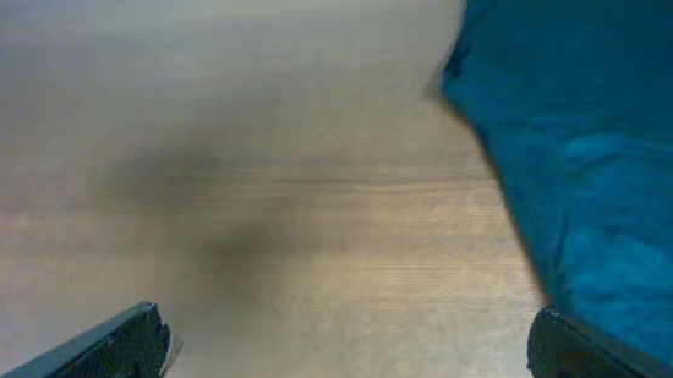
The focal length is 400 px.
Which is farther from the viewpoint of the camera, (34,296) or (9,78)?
(9,78)

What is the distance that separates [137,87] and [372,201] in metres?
0.34

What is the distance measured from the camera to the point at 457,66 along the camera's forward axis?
0.39 m

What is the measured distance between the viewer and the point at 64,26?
583 mm

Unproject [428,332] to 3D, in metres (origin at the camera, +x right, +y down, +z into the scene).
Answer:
(0.071, 0.109, 0.303)

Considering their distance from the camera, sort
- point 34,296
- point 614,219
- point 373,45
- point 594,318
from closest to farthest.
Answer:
point 594,318 < point 614,219 < point 34,296 < point 373,45

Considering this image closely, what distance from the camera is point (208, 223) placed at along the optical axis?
38.1 cm

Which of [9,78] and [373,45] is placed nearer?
[373,45]

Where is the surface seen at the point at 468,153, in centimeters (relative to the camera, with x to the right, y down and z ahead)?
(12.5, -3.4, 37.4)

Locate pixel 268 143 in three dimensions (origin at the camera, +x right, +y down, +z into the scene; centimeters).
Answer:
(-7.1, -4.8, 41.7)

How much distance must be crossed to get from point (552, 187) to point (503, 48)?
0.18m

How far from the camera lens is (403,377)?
291 mm

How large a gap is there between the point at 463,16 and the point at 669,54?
21.4 cm

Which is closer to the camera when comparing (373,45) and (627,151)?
(627,151)

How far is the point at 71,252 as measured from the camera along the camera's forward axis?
390 millimetres

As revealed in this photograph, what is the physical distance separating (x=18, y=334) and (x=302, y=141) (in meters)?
0.31

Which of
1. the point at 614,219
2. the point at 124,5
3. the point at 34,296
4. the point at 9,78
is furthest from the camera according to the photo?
the point at 124,5

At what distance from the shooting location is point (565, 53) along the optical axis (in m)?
0.40

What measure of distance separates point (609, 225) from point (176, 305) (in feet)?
1.17

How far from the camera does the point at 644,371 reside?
0.203 ft

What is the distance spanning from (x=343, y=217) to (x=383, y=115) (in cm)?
12.2

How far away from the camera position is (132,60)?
1.704ft

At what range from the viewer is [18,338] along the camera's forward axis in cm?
35.5
